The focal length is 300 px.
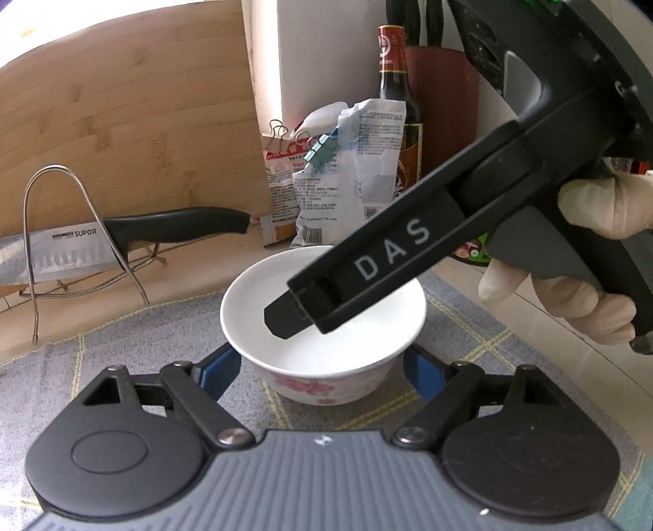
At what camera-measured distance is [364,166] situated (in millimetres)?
293

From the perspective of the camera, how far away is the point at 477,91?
31.4 cm

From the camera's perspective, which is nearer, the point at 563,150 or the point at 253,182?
the point at 563,150

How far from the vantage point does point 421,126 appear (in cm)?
30.2

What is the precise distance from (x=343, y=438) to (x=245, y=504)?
26mm

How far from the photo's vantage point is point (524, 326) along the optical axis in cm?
20.7

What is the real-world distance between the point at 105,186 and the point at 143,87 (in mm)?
99

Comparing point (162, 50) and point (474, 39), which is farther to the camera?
point (162, 50)

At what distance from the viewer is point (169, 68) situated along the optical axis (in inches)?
8.40

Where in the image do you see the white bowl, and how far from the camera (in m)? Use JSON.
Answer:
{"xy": [340, 354], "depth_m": 0.179}

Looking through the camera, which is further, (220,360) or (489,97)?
(489,97)

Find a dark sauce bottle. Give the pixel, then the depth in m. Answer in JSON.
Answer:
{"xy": [394, 85], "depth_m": 0.280}

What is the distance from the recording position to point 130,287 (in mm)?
270

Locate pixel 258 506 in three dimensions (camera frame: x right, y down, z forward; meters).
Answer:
(-0.010, 0.037, 0.037)

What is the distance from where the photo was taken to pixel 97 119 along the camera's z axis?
19.3 cm

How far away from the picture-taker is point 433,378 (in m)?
0.112

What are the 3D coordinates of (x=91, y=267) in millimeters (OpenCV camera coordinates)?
(-203, -4, 211)

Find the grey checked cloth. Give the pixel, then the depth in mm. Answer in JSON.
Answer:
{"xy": [122, 334], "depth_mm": 213}

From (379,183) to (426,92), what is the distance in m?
0.139

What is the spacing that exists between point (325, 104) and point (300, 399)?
352mm
